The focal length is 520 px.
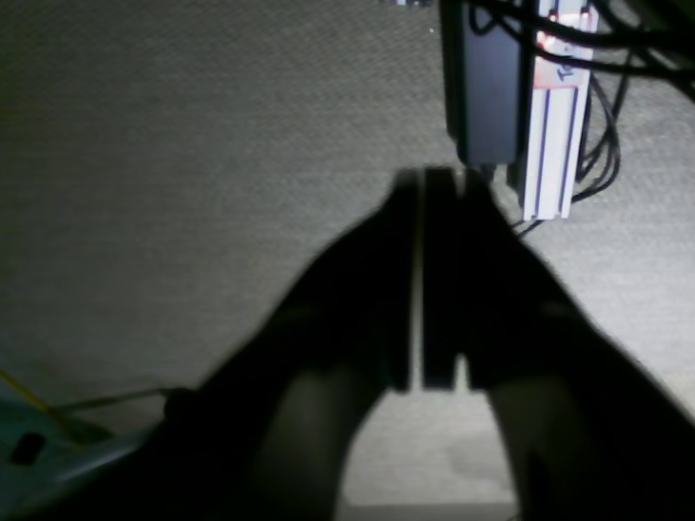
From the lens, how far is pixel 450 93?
57.1 cm

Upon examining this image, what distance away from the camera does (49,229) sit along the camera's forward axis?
82.9cm

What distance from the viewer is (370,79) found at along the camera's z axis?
0.59 metres

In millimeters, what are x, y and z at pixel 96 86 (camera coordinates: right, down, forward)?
(-283, -202, 649)

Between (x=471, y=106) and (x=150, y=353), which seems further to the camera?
(x=150, y=353)

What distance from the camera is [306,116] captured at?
639 mm

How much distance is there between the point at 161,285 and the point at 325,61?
1.593 feet

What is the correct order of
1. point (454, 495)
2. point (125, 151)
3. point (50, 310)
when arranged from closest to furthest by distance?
point (125, 151), point (50, 310), point (454, 495)

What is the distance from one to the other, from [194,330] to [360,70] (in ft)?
1.90

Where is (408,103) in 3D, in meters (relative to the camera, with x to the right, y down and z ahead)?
(0.074, -0.187, 0.606)

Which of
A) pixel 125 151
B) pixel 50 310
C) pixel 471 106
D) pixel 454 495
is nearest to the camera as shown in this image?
pixel 471 106

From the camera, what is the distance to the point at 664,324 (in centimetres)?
83.3

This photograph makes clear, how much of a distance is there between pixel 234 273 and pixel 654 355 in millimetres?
764

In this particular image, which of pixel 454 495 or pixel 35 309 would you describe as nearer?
pixel 35 309

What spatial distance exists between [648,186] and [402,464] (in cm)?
93.4

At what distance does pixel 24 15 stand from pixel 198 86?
179 mm

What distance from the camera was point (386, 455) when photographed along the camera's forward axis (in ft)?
4.17

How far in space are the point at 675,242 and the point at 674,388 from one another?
1.406ft

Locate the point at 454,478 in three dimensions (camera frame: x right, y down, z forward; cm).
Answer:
(28.6, 57.4, 134.0)

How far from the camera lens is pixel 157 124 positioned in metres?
0.68

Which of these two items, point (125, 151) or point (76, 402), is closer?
point (125, 151)

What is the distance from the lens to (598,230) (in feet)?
2.32

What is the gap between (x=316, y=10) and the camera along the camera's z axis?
21.57 inches
